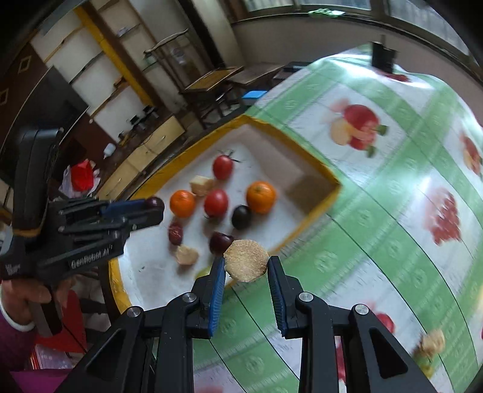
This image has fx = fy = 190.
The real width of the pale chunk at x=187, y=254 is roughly 3.0 cm.
